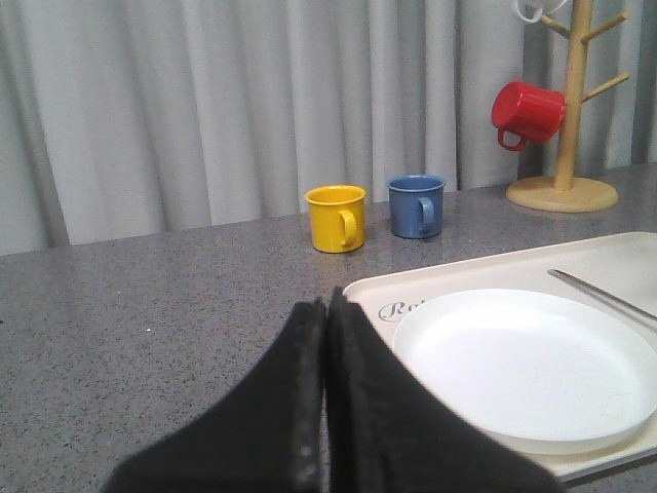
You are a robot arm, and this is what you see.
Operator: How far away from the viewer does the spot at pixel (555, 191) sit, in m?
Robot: It's about 0.767 m away.
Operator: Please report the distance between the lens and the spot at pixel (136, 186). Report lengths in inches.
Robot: About 28.5 in from the camera.
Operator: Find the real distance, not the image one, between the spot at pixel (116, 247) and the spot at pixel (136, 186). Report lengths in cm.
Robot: Approximately 9.0 cm.
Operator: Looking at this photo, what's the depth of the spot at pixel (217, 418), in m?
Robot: Its depth is about 0.070 m.
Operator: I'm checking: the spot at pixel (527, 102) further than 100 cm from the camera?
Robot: No
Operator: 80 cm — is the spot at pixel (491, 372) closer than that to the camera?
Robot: Yes
